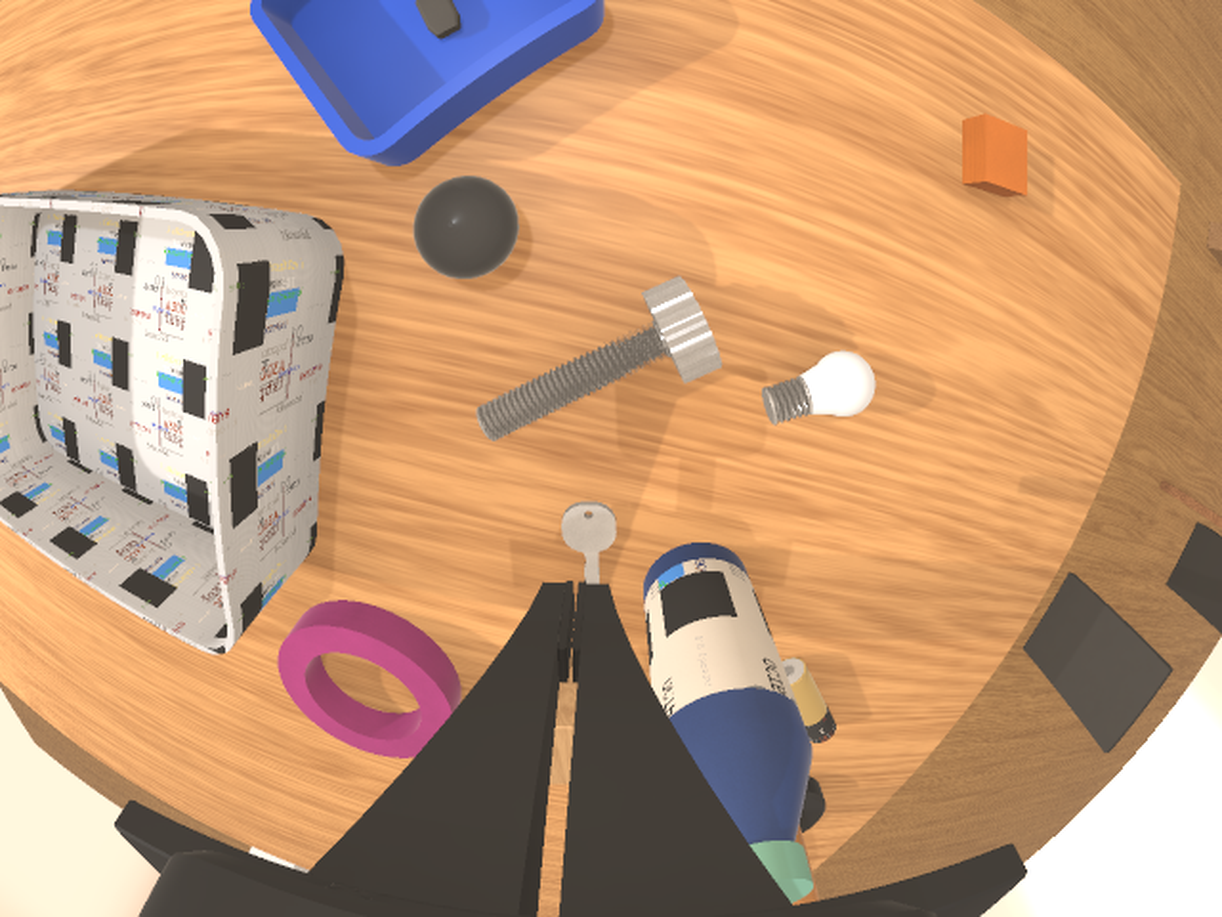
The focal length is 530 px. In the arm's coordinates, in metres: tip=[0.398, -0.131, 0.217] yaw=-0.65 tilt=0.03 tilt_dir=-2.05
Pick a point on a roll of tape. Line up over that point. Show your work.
Roll of tape: pixel (380, 646)
Where the gripper would land: (592, 431)
Error right in the picture ≈ -0.111 m
Error up in the picture ≈ -0.111 m
Picture right, in the arm's axes = (cos(yaw), sin(yaw)) = (cos(-0.65), sin(-0.65)) = (0.796, -0.605)
Picture up, in the arm's axes = (-sin(yaw), cos(yaw)) = (0.605, 0.796)
Move = error right × picture right + error up × picture up = -0.111 × (0.796, -0.605) + (-0.111) × (0.605, 0.796) = (-0.156, -0.021) m
Target = tip + move = (0.398, -0.131) + (-0.156, -0.021) = (0.242, -0.152) m
Distance to move = √((-0.156)² + (-0.021)²) = 0.157 m
Lined up before the move (within 0.02 m)? 0.157 ≥ 0.02, so no
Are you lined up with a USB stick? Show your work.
USB stick: pixel (440, 16)
Where the gripper would land: (592, 431)
Error right in the picture ≈ -0.062 m
Error up in the picture ≈ 0.183 m
Picture right, in the arm's axes = (cos(yaw), sin(yaw)) = (cos(-0.65), sin(-0.65)) = (0.796, -0.605)
Picture up, in the arm's axes = (-sin(yaw), cos(yaw)) = (0.605, 0.796)
Move = error right × picture right + error up × picture up = -0.062 × (0.796, -0.605) + 0.183 × (0.605, 0.796) = (0.061, 0.183) m
Target = tip + move = (0.398, -0.131) + (0.061, 0.183) = (0.459, 0.052) m
Distance to move = √(0.061² + 0.183²) = 0.193 m
Lined up (within 0.02 m)? 0.193 ≥ 0.02, so no
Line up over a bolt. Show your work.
Bolt: pixel (613, 362)
Where the gripper would land: (592, 431)
Error right in the picture ≈ 0.009 m
Error up in the picture ≈ 0.036 m
Picture right, in the arm's axes = (cos(yaw), sin(yaw)) = (cos(-0.65), sin(-0.65)) = (0.796, -0.605)
Picture up, in the arm's axes = (-sin(yaw), cos(yaw)) = (0.605, 0.796)
Move = error right × picture right + error up × picture up = 0.009 × (0.796, -0.605) + 0.036 × (0.605, 0.796) = (0.029, 0.023) m
Target = tip + move = (0.398, -0.131) + (0.029, 0.023) = (0.427, -0.108) m
Distance to move = √(0.029² + 0.023²) = 0.037 m
Lined up before the move (within 0.02 m)? 0.037 ≥ 0.02, so no
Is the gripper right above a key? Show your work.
Key: pixel (589, 533)
Where the gripper would land: (592, 431)
Error right in the picture ≈ -0.001 m
Error up in the picture ≈ -0.050 m
Picture right, in the arm's axes = (cos(yaw), sin(yaw)) = (cos(-0.65), sin(-0.65)) = (0.796, -0.605)
Picture up, in the arm's axes = (-sin(yaw), cos(yaw)) = (0.605, 0.796)
Move = error right × picture right + error up × picture up = -0.001 × (0.796, -0.605) + (-0.050) × (0.605, 0.796) = (-0.031, -0.039) m
Target = tip + move = (0.398, -0.131) + (-0.031, -0.039) = (0.367, -0.170) m
Distance to move = √((-0.031)² + (-0.039)²) = 0.050 m
Lined up (within 0.02 m)? 0.050 ≥ 0.02, so no
